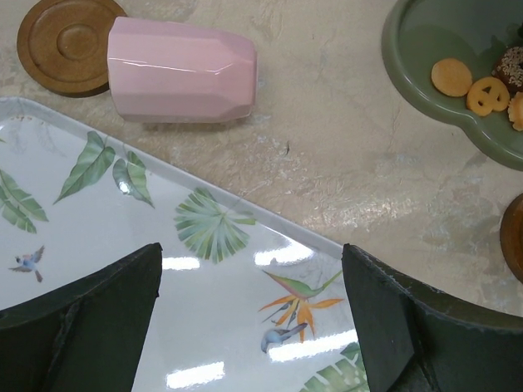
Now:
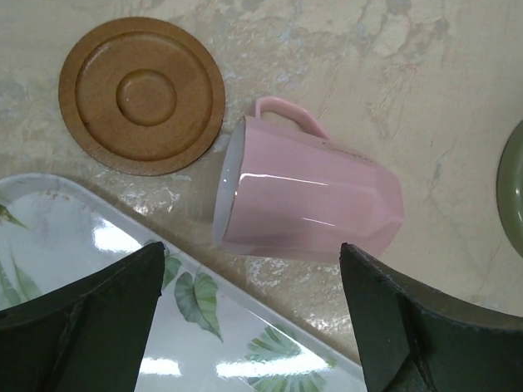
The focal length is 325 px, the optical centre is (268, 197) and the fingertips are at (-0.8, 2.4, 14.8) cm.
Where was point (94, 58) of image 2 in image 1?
[38, 22]
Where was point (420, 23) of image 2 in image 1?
out of view
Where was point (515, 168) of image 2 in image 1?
[391, 37]
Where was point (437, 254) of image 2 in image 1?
[338, 122]
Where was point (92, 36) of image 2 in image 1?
[36, 8]
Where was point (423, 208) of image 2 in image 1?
[316, 86]
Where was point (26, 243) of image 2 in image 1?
[5, 152]
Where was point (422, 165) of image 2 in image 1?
[308, 54]
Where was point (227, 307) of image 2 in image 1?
[155, 181]
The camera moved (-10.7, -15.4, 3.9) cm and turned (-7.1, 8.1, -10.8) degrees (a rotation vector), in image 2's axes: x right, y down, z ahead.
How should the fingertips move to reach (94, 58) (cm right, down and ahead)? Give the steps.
In image 1: (38, 22)
Lens distortion: small
With the camera's turn undone = (38, 22) rotated by (7.1, -8.1, 10.8) degrees = (-15, -116)
Disparity in y = -116 - 58 = -174 px
Pixels from centre = -116 - 197 = -313 px
Depth = (focal length * move down - pixels from centre * move ahead) / disparity = (325 * (-15.4) - (-313) * 3.9) / (-174) = (-5005 - (-1220.7)) / (-174) = -3784.3 / (-174) = 21.7 cm
Right of the camera: about -11.8 cm
Down from the camera: about -9.4 cm
Offset = (right, down, depth) - fingertips = (-11.8, -9.4, 21.7) - (-0.8, 2.4, 14.8) = (-11.0, -11.8, 6.9) cm
Is that point where the fingertips would close? no
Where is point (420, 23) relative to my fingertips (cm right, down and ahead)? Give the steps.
In image 1: out of view, so can't triangulate
Estimated depth: about 27.9 cm
Right of the camera: about 13.2 cm
Down from the camera: about -15.1 cm
Offset = (right, down, depth) - fingertips = (13.2, -15.1, 27.9) - (-0.8, 2.4, 14.8) = (14.0, -17.5, 13.1) cm
Is that point where the fingertips would close? no
